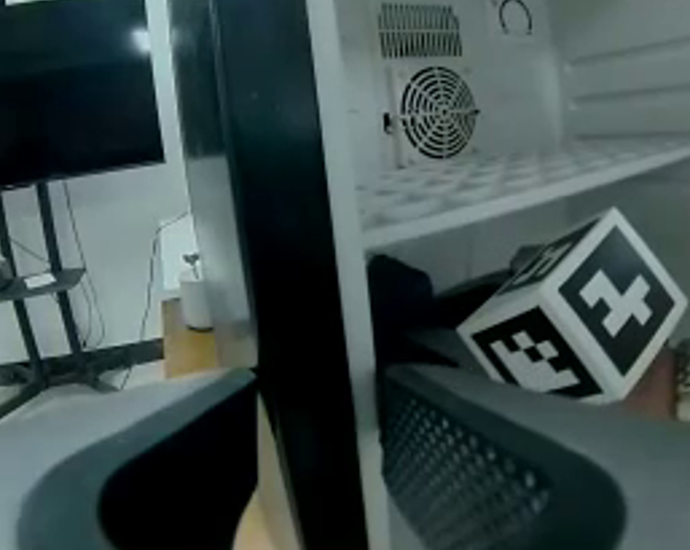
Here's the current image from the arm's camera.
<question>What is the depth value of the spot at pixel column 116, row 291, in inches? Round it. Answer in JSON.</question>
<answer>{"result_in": 72}</answer>
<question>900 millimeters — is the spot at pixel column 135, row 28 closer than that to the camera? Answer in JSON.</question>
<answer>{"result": false}</answer>
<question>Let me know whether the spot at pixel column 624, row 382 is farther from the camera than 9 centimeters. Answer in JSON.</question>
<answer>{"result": true}</answer>
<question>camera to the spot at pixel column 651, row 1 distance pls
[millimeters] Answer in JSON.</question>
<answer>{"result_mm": 258}</answer>
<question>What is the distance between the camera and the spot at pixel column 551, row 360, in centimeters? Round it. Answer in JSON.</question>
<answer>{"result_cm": 18}</answer>
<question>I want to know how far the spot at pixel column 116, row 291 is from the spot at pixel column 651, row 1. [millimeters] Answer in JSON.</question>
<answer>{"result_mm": 2118}</answer>
